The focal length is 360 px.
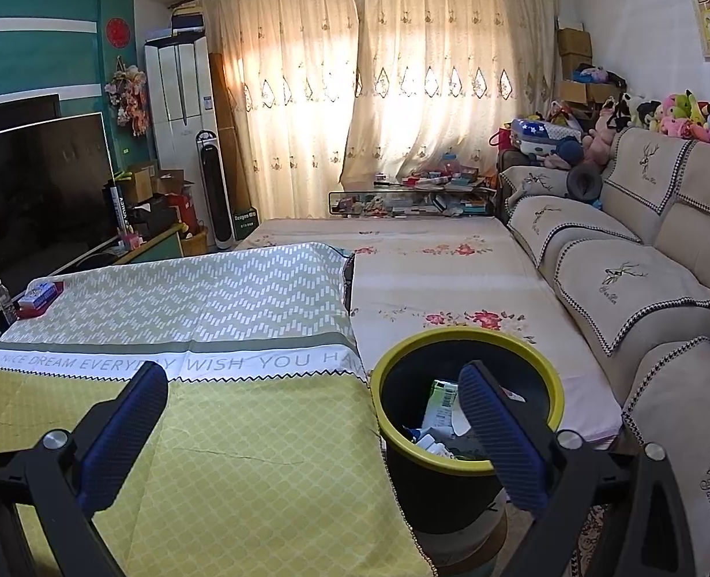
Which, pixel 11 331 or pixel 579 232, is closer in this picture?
pixel 11 331

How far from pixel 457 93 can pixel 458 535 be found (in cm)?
286.2

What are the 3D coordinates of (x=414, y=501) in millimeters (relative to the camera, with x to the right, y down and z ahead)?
(85, 276, 398)

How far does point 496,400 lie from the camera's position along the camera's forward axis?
92 millimetres

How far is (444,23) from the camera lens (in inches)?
85.05

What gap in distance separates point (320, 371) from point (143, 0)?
132.05 inches

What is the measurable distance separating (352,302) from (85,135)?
6.028 feet

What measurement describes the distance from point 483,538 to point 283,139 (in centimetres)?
297.6

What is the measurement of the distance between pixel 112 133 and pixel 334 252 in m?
2.344

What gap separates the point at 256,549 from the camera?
18.9 cm

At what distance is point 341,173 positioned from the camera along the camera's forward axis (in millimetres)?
2870

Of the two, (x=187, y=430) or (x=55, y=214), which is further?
(x=55, y=214)

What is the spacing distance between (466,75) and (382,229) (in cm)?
148.1

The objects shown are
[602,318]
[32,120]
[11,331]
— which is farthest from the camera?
[32,120]

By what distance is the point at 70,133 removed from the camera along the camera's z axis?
1.379 m

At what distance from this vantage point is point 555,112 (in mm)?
2190

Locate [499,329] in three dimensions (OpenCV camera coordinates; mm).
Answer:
(551, 158, 1269)

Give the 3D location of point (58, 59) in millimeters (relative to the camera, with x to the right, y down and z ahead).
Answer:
(-1842, -1454, 1283)

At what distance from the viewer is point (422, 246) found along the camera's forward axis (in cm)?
205.1

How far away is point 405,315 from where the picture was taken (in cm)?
140.6

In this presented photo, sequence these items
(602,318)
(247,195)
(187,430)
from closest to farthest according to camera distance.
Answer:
1. (187,430)
2. (602,318)
3. (247,195)

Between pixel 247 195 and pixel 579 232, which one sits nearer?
pixel 579 232

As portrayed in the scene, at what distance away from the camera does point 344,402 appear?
1.056 ft
